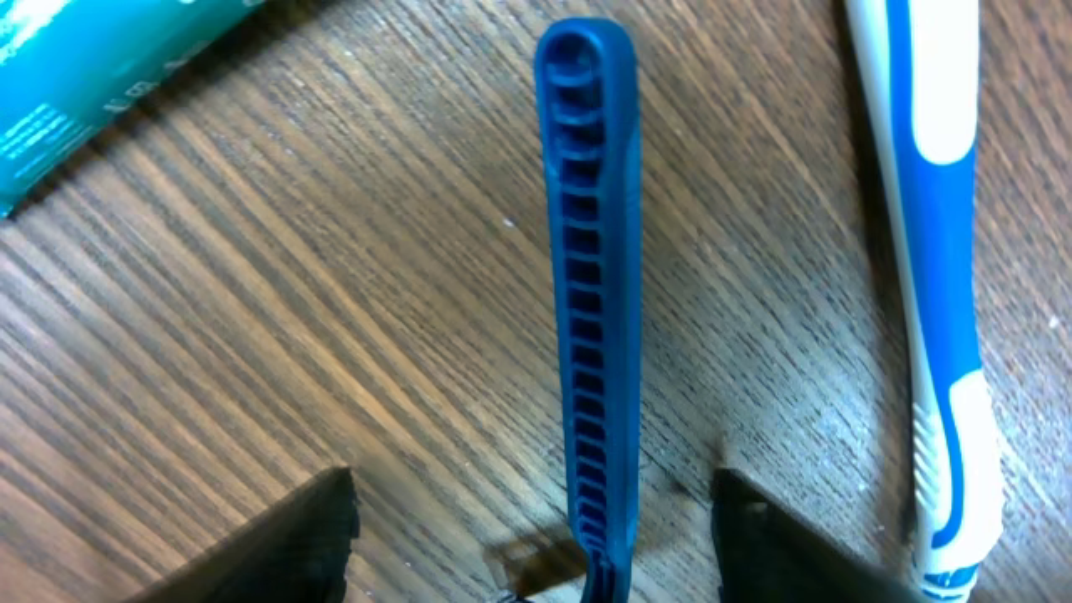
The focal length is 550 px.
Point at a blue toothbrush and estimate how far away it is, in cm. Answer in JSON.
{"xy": [587, 61], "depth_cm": 6.4}
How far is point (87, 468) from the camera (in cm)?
11.3
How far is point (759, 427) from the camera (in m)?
0.092
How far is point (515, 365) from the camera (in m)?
0.092
